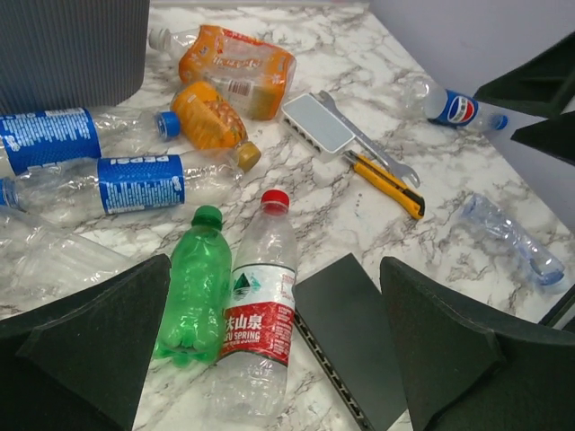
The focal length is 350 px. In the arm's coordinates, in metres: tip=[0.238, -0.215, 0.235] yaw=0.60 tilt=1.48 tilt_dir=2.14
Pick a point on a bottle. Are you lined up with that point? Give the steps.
Bottle: at (192, 328)
Where the gripper would land if lowered straight down: (211, 357)
Error right in the picture: about -0.020 m
Error up in the picture: about 0.016 m
Picture right, in the arm's axes = (cos(yaw), sin(yaw)) = (cos(0.60), sin(0.60)) = (0.825, 0.565)
Picture up, in the arm's axes = (-sin(yaw), cos(yaw)) = (-0.565, 0.825)
Move = error right * picture right + error up * picture up = -0.020 * (0.825, 0.565) + 0.016 * (-0.565, 0.825) = (-0.026, 0.002) m
New position = tip + move = (0.238, -0.215) + (-0.026, 0.002) = (0.212, -0.213) m
Distance to move = sqrt((-0.026)^2 + 0.002^2) = 0.026 m
Lined up (within 0.02 m)? 0.026 >= 0.02, so no
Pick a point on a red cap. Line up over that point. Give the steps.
Red cap: at (274, 195)
Where the gripper would land if lowered straight down: (211, 357)
Error right in the picture: about 0.046 m
Error up in the picture: about 0.175 m
Picture right, in the arm's axes = (cos(yaw), sin(yaw)) = (cos(0.60), sin(0.60)) = (0.825, 0.565)
Picture up, in the arm's axes = (-sin(yaw), cos(yaw)) = (-0.565, 0.825)
Move = error right * picture right + error up * picture up = 0.046 * (0.825, 0.565) + 0.175 * (-0.565, 0.825) = (-0.061, 0.170) m
New position = tip + move = (0.238, -0.215) + (-0.061, 0.170) = (0.177, -0.045) m
Distance to move = sqrt((-0.061)^2 + 0.170^2) = 0.181 m
Lined up already (within 0.02 m)? 0.181 >= 0.02, so no
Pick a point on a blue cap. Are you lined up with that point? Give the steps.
Blue cap: at (166, 120)
Where the gripper would land if lowered straight down: (211, 357)
Error right in the picture: about -0.085 m
Error up in the picture: about 0.253 m
Picture right, in the arm's axes = (cos(yaw), sin(yaw)) = (cos(0.60), sin(0.60)) = (0.825, 0.565)
Picture up, in the arm's axes = (-sin(yaw), cos(yaw)) = (-0.565, 0.825)
Move = error right * picture right + error up * picture up = -0.085 * (0.825, 0.565) + 0.253 * (-0.565, 0.825) = (-0.213, 0.161) m
New position = tip + move = (0.238, -0.215) + (-0.213, 0.161) = (0.025, -0.054) m
Distance to move = sqrt((-0.213)^2 + 0.161^2) = 0.267 m
Lined up (within 0.02 m)? 0.267 >= 0.02, so no
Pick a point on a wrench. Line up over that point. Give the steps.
Wrench: at (400, 170)
Where the gripper would land if lowered straight down: (211, 357)
Error right in the picture: about 0.254 m
Error up in the picture: about 0.302 m
Picture right, in the arm's axes = (cos(yaw), sin(yaw)) = (cos(0.60), sin(0.60)) = (0.825, 0.565)
Picture up, in the arm's axes = (-sin(yaw), cos(yaw)) = (-0.565, 0.825)
Move = error right * picture right + error up * picture up = 0.254 * (0.825, 0.565) + 0.302 * (-0.565, 0.825) = (0.039, 0.393) m
New position = tip + move = (0.238, -0.215) + (0.039, 0.393) = (0.277, 0.178) m
Distance to move = sqrt(0.039^2 + 0.393^2) = 0.395 m
Lined up already (within 0.02 m)? 0.395 >= 0.02, so no
